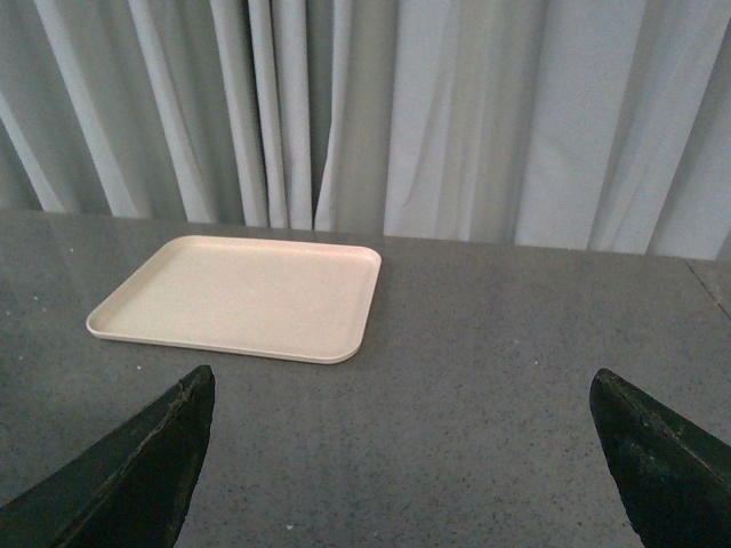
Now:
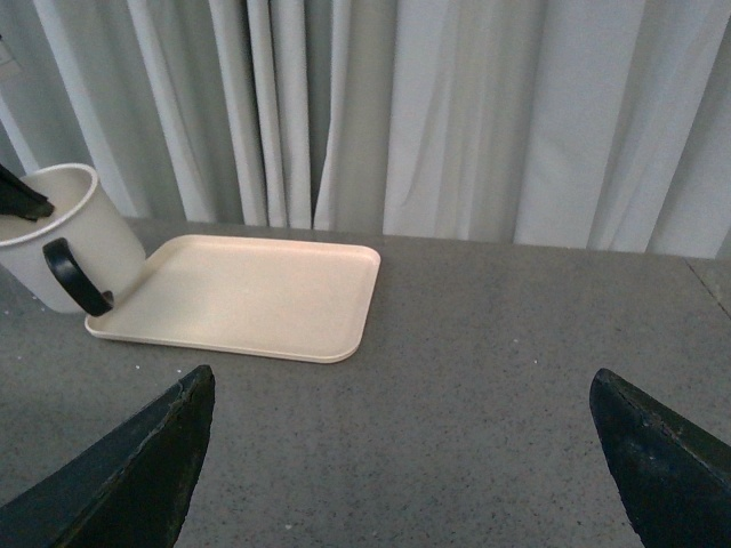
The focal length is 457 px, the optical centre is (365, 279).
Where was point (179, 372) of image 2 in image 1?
[180, 373]
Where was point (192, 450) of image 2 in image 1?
on the gripper
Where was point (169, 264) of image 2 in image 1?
[170, 265]
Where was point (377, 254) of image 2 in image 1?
[378, 255]
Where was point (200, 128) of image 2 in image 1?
[201, 129]
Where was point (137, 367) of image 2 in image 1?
[138, 367]
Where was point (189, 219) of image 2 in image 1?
[189, 220]
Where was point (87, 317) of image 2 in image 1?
[88, 318]
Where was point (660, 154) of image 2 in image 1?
[661, 156]
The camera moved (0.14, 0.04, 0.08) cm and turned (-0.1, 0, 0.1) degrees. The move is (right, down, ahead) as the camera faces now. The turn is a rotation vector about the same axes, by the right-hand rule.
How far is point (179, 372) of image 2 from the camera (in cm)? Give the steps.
Match in image 1: (180, 373)
Lens distortion: small
Corrected for the turn = (180, 373) rotated by (0.1, 0, -0.1) degrees = (180, 372)
Parallax in x = 180 − 179 = 1 px, too small to triangulate
Depth ≈ 44.2 cm
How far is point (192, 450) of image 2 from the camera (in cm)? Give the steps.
Match in image 1: it moves with the camera, so can't triangulate
Depth ≈ 8.7 cm
